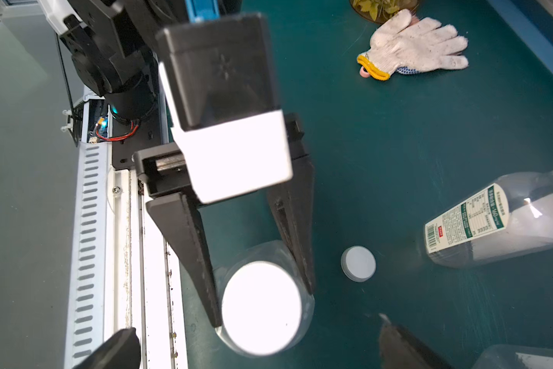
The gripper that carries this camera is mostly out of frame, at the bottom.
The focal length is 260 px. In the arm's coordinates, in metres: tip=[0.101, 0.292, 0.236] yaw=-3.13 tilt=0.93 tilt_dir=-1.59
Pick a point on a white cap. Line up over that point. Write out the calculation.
White cap: pixel (262, 301)
Where the gripper would land: (254, 343)
Gap right in the image ≈ 0.003 m
Gap up in the image ≈ 0.016 m
Image right, in the arm's axes = (cos(yaw), sin(yaw)) = (cos(-3.13), sin(-3.13)) = (-1.000, -0.012)
Image up, in the arm's axes = (-sin(yaw), cos(yaw)) = (0.012, -1.000)
Move = gap right * image right + gap up * image up = 0.003 * (-1.000, -0.012) + 0.016 * (0.012, -1.000) = (-0.003, -0.016) m
Target = tip + move = (0.101, 0.292) + (-0.003, -0.016) = (0.098, 0.276) m
Distance to move = sqrt((-0.003)^2 + (-0.016)^2) = 0.016 m
Lined up before the move (within 0.02 m)? 0.016 < 0.02, so yes
